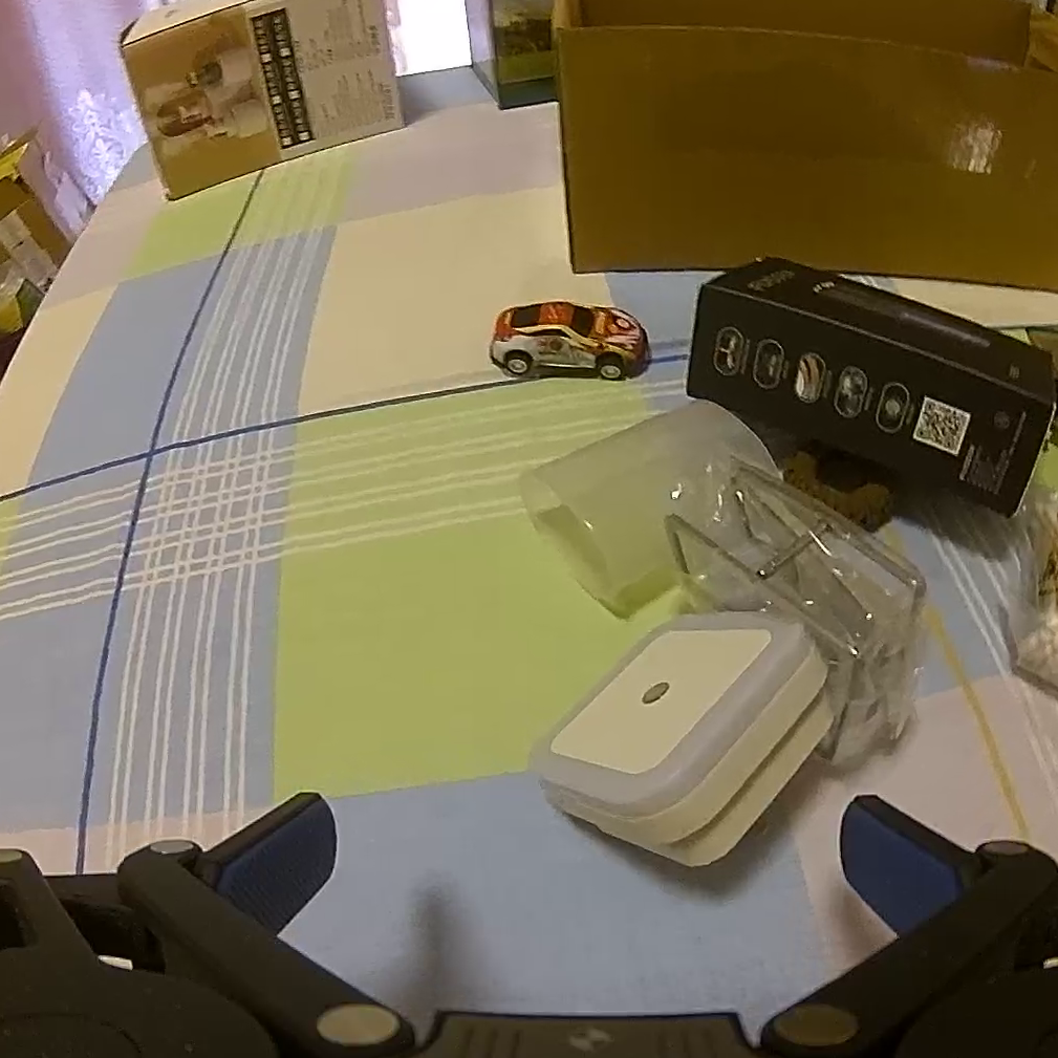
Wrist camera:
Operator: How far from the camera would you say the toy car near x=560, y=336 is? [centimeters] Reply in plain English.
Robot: The camera is separated from the toy car near x=560, y=336 by 30.3 cm.
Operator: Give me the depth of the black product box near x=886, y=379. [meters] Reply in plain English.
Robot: The black product box near x=886, y=379 appears at a camera distance of 0.231 m.
